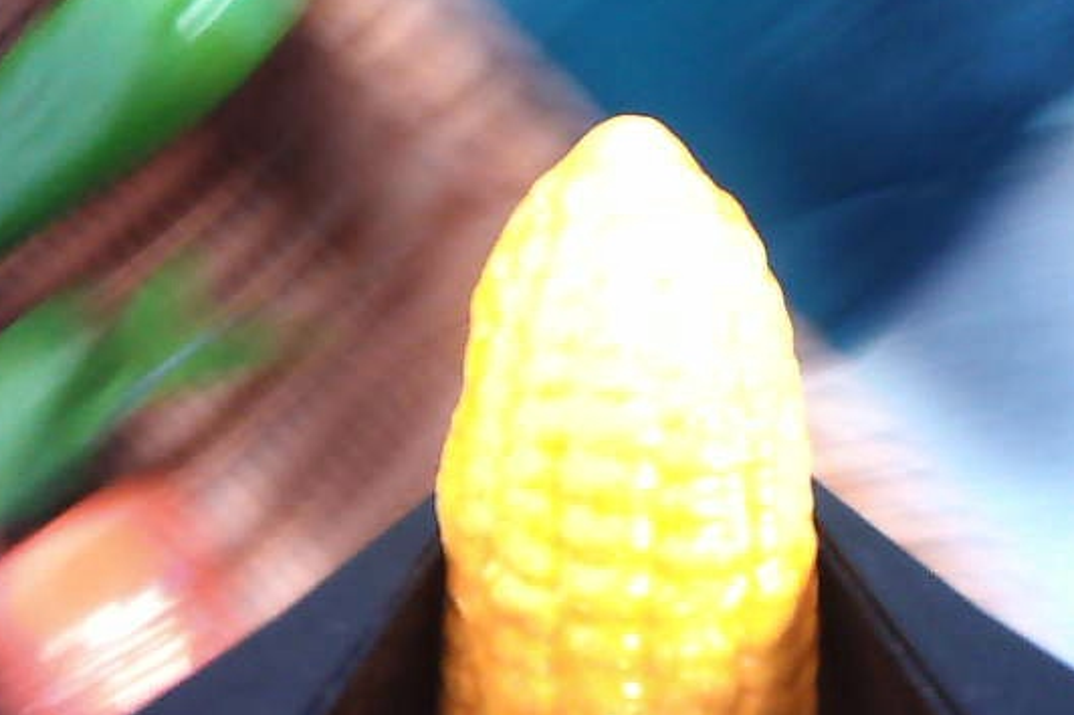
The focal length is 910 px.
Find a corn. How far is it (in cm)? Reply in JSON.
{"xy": [626, 499], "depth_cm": 7.9}
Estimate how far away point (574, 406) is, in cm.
8.3
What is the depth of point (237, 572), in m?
0.210
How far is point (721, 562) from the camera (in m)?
0.080
